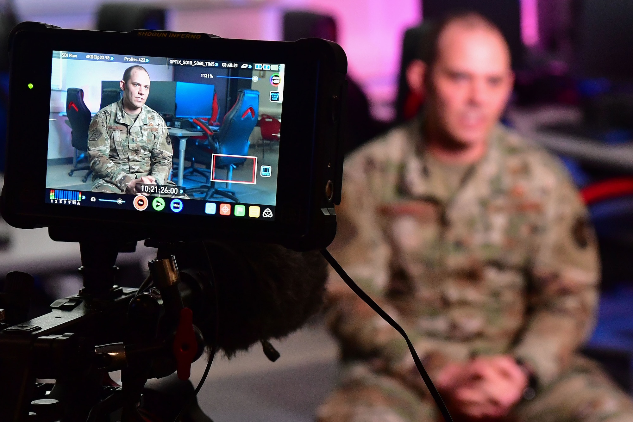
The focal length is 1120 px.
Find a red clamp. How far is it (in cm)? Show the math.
Pixel: (184, 343)
Opposite edges: (183, 380), (186, 307)
Size in pixels = √((186 - 183)² + (380 - 307)²) = 73 px
Physical size ≈ 4.3 cm
Depth = focal length · physical size / size in pixels = 1120 · 4.3 / 73 = 66.0 cm
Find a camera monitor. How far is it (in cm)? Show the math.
Pixel: (166, 96)
Opposite edges: (50, 122), (282, 143)
Size in pixels = √((282 - 50)² + (143 - 122)²) = 233 px
Physical size ≈ 14.7 cm
Depth = focal length · physical size / size in pixels = 1120 · 14.7 / 233 = 70.7 cm
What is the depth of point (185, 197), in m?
0.714
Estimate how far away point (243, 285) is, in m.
0.724
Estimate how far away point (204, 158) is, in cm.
71.1
